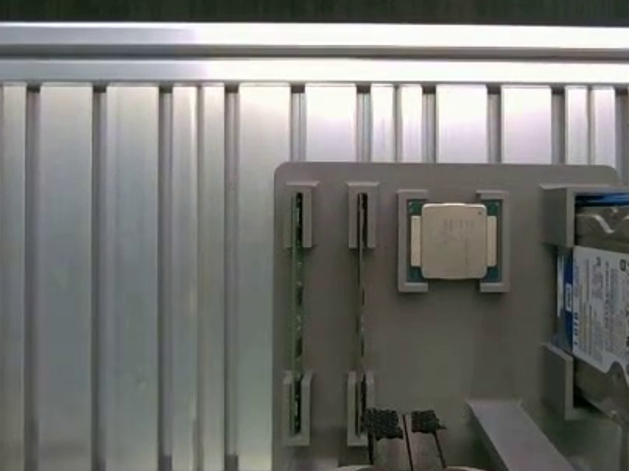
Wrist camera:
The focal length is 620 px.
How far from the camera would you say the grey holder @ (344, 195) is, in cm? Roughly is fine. ~36 cm
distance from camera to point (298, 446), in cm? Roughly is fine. ~37 cm
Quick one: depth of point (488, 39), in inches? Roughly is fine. ~14 in
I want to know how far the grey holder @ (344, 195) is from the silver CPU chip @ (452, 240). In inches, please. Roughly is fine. ~3 in
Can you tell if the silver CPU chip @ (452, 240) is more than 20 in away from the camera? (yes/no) No
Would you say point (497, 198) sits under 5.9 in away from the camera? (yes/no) No
